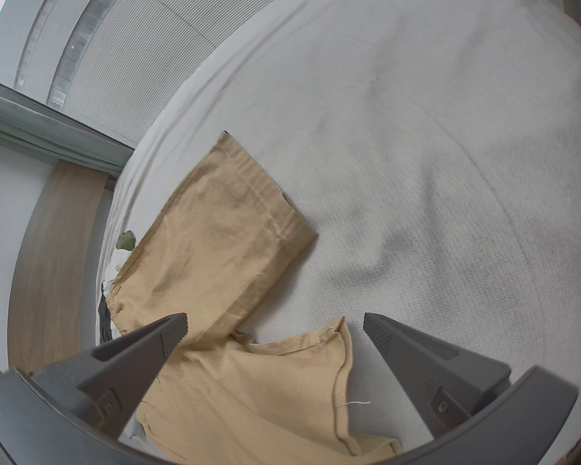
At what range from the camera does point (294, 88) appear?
0.682 ft

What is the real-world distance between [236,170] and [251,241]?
0.100 meters

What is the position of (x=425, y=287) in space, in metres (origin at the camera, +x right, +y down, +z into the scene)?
(0.082, 0.034, 0.099)

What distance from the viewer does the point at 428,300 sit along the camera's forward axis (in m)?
0.097

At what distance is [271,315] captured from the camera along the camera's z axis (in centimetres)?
15.6

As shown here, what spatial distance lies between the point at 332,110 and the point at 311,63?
0.116 meters

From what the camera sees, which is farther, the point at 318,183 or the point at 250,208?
the point at 250,208

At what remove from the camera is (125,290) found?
307 mm

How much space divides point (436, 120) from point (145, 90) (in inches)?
51.00

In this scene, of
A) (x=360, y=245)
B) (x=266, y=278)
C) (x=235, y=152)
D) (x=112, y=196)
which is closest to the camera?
(x=360, y=245)

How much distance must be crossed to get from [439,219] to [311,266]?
0.094 m

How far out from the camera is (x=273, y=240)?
15.4 cm

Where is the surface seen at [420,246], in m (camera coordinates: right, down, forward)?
(0.081, 0.009, 0.106)

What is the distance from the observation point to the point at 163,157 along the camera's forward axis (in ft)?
1.394

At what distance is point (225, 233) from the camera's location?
7.94 inches

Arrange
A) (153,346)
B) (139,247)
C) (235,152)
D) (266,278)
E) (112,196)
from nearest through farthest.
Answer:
(153,346) → (266,278) → (235,152) → (139,247) → (112,196)

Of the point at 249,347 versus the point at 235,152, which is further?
the point at 235,152

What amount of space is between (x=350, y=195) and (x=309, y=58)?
0.768ft

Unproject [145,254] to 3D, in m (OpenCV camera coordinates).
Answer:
(-0.299, 0.050, 0.327)

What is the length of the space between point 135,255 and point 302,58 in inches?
19.28

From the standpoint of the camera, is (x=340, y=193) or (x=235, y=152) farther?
(x=235, y=152)

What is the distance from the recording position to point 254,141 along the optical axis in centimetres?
22.2

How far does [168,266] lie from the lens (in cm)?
21.9
